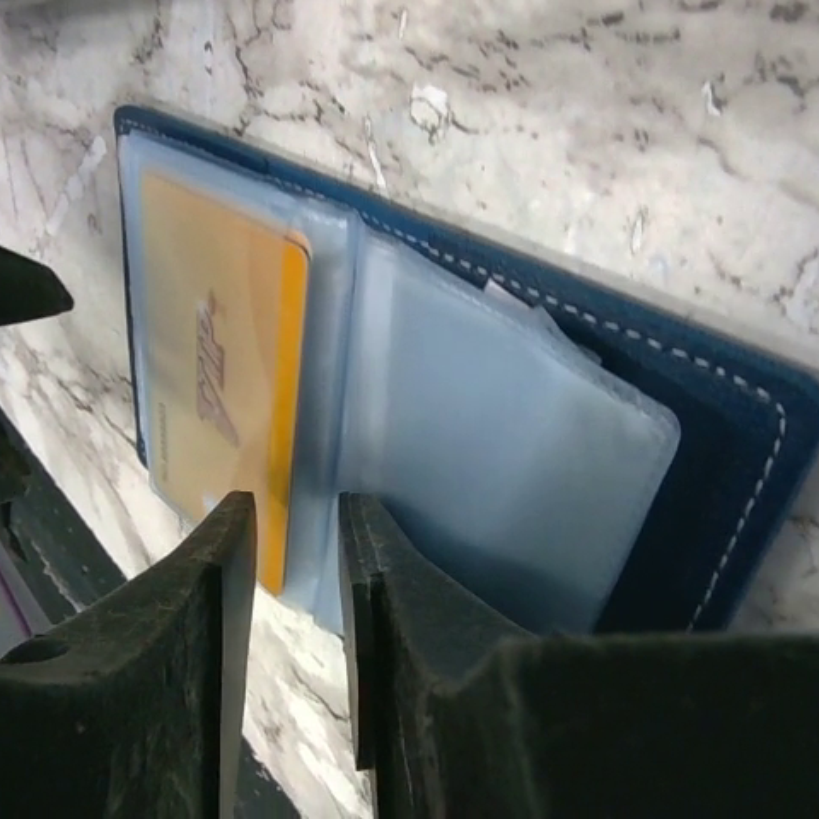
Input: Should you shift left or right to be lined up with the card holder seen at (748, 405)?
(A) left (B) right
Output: B
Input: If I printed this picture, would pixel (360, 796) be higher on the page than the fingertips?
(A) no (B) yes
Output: A
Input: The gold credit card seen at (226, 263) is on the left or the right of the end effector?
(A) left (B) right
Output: A
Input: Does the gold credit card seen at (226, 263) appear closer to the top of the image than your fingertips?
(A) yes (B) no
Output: A
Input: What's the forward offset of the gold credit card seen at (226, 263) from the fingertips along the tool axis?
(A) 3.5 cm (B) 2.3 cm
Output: A
